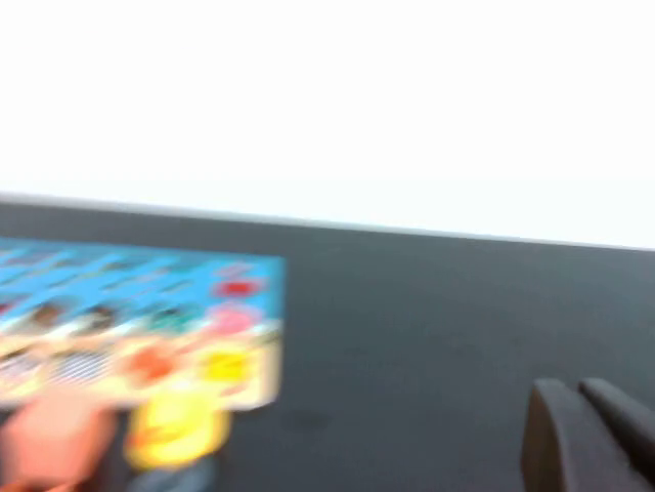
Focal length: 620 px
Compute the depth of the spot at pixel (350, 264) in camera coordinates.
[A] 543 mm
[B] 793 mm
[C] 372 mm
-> [A] 543 mm
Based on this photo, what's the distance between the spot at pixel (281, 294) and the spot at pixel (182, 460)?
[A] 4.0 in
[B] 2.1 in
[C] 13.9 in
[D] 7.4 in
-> [D] 7.4 in
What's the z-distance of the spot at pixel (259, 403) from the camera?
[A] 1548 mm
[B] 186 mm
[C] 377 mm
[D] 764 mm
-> [C] 377 mm
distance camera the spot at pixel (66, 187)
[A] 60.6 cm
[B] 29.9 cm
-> [A] 60.6 cm
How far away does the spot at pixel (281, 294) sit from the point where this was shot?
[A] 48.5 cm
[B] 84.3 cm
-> [A] 48.5 cm
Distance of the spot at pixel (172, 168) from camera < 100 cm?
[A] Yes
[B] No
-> [A] Yes
